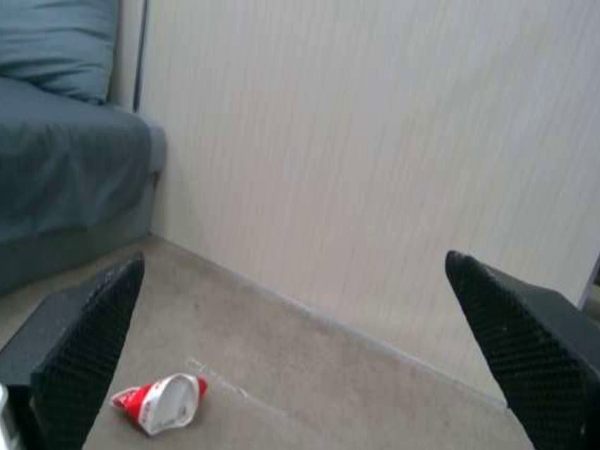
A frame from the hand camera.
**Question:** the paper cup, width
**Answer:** 3.1 inches

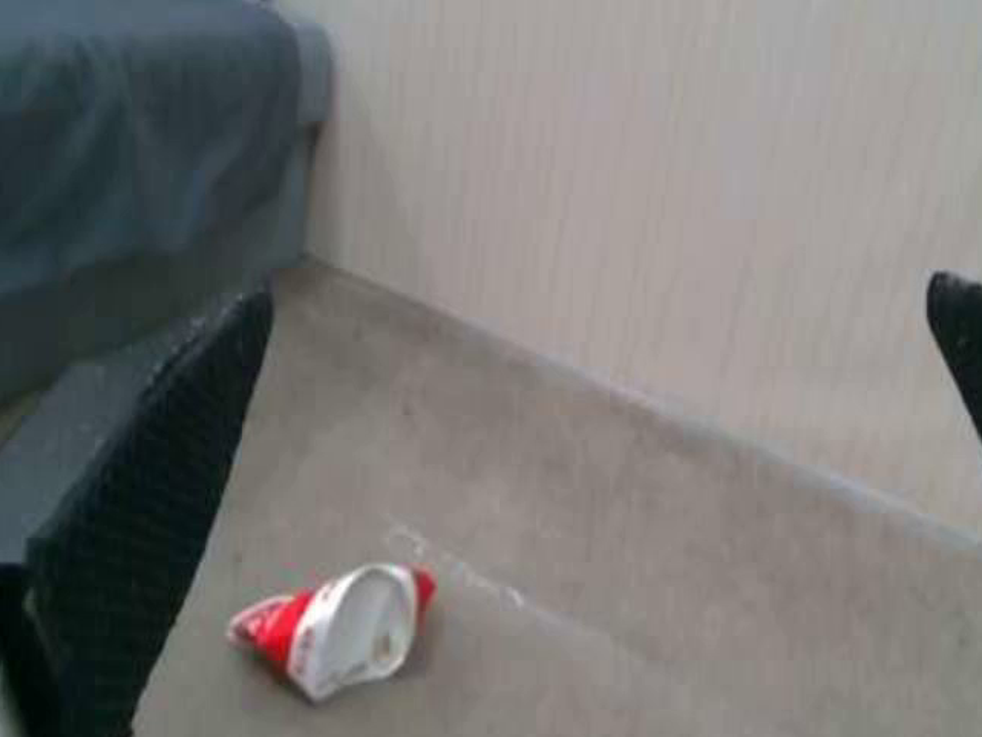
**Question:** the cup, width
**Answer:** 3.2 inches

